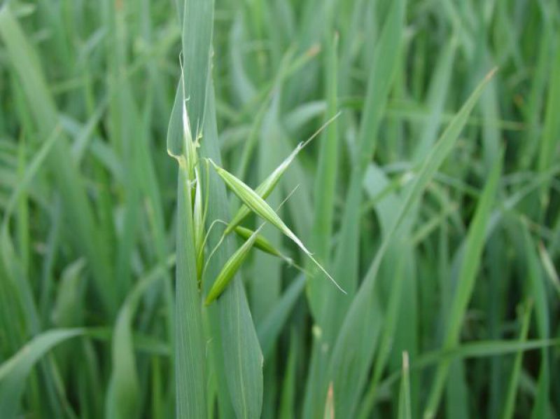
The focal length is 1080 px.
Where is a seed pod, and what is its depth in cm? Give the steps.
Location: (264, 211)
Endpoints: (211, 160), (345, 291)
Size in pixels = sqrt((345 - 211)**2 + (291 - 160)**2) = 187 px
True size ~ 3.6 cm
Depth = focal length * true size / size in pixels = 1080 * 3.6 / 187 = 20.8 cm
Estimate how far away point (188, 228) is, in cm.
20.6
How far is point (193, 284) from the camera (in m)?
0.209
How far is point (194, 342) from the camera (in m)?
0.215
